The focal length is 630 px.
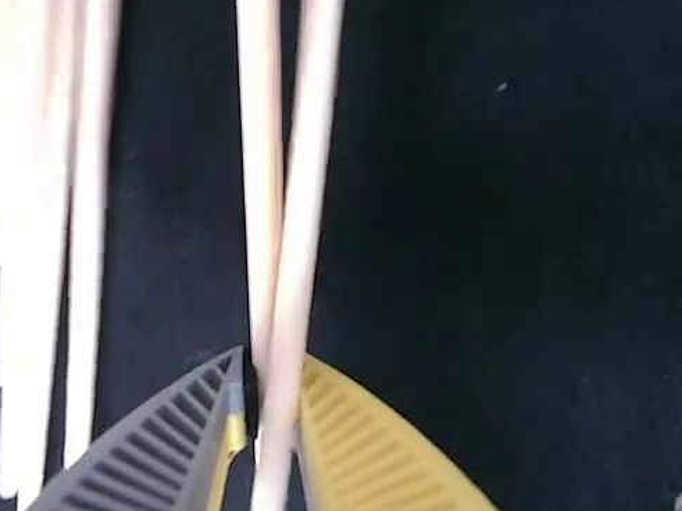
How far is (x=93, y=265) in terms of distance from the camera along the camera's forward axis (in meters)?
0.14

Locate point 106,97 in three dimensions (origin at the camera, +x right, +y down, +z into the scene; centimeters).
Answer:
(-4.8, -3.2, 12.6)

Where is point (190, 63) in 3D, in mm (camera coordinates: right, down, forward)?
(-30, -39, 126)

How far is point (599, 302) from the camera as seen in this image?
148 millimetres

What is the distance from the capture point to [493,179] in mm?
137

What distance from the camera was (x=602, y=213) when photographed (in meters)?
0.14

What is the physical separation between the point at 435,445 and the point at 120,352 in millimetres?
82

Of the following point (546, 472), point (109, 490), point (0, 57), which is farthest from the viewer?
point (546, 472)

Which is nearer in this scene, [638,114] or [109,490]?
[109,490]

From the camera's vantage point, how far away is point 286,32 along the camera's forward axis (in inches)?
4.96

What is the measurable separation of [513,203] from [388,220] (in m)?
0.03

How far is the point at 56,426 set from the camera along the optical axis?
15.6cm

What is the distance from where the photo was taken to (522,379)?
156mm

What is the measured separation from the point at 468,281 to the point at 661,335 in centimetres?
4.7

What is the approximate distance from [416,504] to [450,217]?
0.07 meters

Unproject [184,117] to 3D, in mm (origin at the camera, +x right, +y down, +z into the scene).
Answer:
(-33, -29, 130)

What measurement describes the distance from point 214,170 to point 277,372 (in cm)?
4.6

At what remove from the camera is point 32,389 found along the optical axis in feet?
0.49

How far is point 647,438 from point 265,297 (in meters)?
0.11

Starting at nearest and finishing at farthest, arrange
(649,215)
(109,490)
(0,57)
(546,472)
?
1. (109,490)
2. (0,57)
3. (649,215)
4. (546,472)

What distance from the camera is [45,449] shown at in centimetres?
15.9
